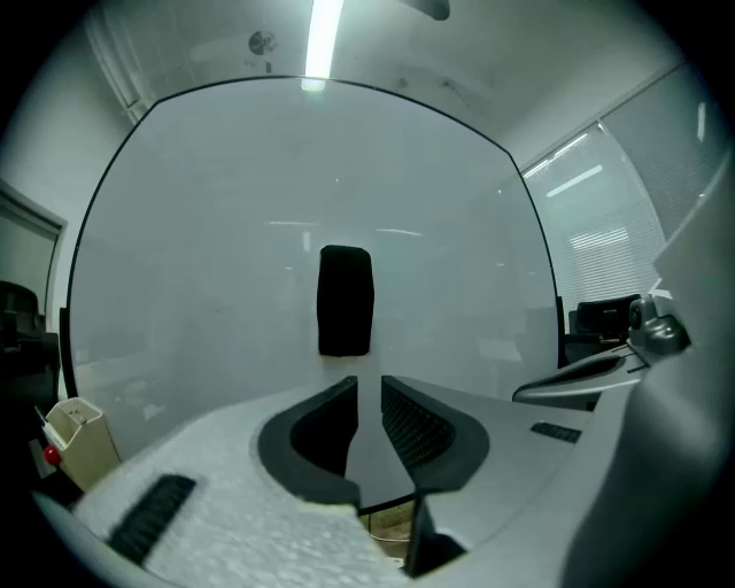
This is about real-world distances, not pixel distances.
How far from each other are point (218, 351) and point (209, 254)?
4.20 inches

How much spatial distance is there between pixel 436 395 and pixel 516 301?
0.260 metres

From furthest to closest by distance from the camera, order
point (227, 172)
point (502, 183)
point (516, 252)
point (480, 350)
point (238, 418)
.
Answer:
point (502, 183) > point (516, 252) > point (480, 350) > point (227, 172) > point (238, 418)

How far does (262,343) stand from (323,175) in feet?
0.728

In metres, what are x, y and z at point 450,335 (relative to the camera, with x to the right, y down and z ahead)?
(0.116, 0.060, 0.225)

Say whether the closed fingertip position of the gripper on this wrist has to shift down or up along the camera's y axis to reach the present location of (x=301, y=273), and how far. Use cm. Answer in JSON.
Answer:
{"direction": "up", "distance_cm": 7.4}

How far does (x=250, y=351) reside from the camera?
0.500 feet

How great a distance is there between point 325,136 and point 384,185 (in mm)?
130

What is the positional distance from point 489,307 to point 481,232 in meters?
0.141

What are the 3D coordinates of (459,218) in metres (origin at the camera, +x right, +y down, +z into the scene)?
(0.161, -0.130, 0.269)

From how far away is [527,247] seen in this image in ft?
1.133

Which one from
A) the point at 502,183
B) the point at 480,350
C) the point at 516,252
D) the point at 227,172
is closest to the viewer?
the point at 227,172

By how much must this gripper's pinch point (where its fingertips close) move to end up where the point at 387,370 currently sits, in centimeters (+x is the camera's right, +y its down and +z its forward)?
(1.5, 3.7, 8.1)

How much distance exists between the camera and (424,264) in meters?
0.229

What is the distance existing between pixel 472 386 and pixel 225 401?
0.327 m

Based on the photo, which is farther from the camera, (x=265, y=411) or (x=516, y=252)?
(x=516, y=252)

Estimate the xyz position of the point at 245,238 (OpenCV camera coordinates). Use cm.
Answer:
(-13.7, -6.1, 16.5)

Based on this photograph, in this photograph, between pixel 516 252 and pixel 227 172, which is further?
pixel 516 252

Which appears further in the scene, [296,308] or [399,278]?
[399,278]

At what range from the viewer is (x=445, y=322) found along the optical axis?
0.740 ft

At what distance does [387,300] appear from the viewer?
0.670ft

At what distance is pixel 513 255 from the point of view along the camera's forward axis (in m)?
0.313

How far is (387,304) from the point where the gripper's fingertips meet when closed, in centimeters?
10.2

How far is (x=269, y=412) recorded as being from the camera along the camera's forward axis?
0.146 metres

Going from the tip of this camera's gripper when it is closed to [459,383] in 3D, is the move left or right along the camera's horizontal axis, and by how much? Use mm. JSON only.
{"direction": "right", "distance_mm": 127}

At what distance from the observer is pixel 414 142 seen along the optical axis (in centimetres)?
27.3

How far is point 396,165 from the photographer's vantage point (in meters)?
0.246
